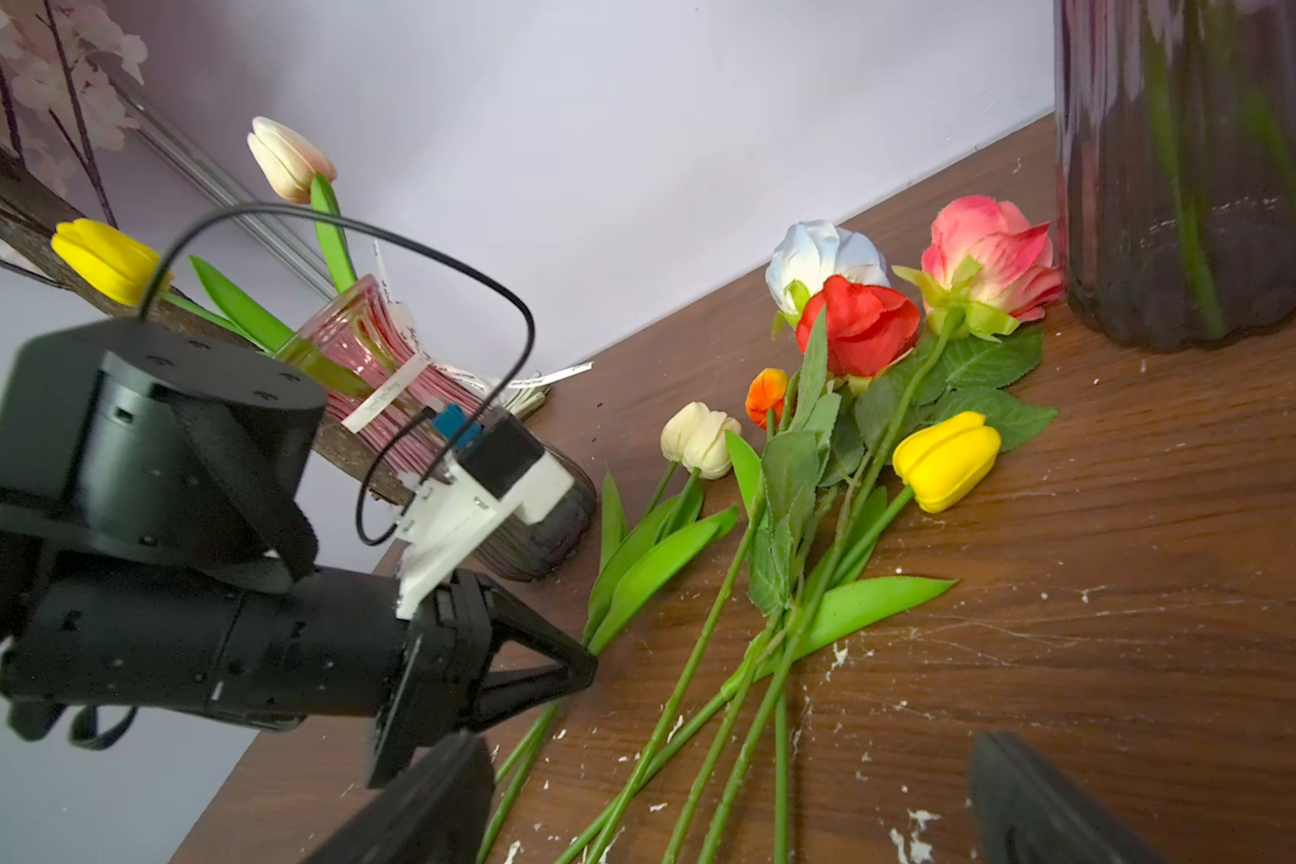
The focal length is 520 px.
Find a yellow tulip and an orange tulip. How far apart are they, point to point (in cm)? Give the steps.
Yellow tulip: pixel (944, 457), depth: about 22.3 cm
Orange tulip: pixel (769, 390), depth: about 32.9 cm
Gap across the image: about 7.4 cm
Depth gap = 32.9 - 22.3 = 10.6 cm
Straight-line distance = sqrt(gap across the image^2 + depth gap^2) = sqrt(7.4^2 + 10.6^2) = 12.9 cm
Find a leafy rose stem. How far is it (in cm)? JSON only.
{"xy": [712, 619], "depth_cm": 25.6}
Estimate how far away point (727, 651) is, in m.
0.264
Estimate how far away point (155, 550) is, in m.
0.163
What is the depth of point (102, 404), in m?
0.152
